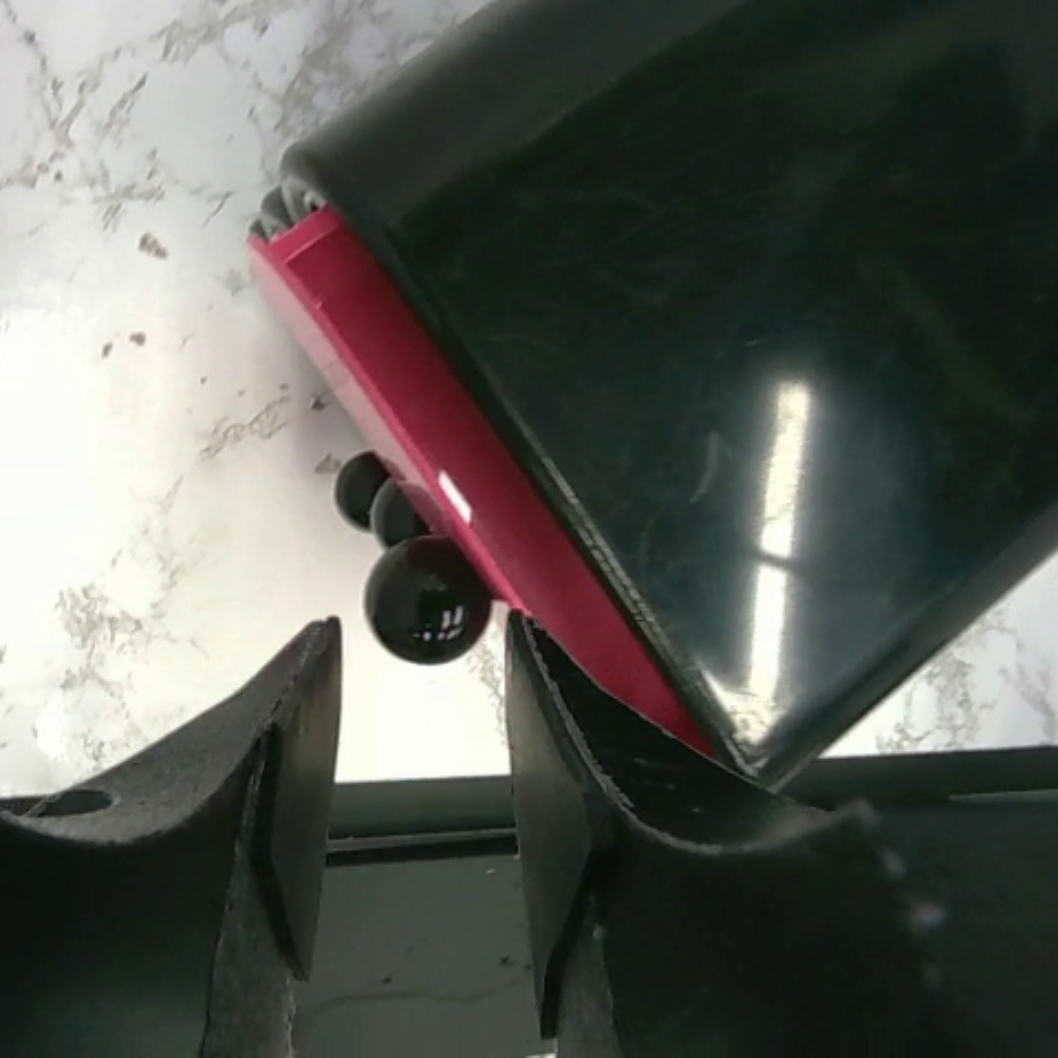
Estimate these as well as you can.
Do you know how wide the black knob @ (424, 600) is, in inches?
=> 1.1
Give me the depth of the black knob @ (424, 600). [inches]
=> 7.9
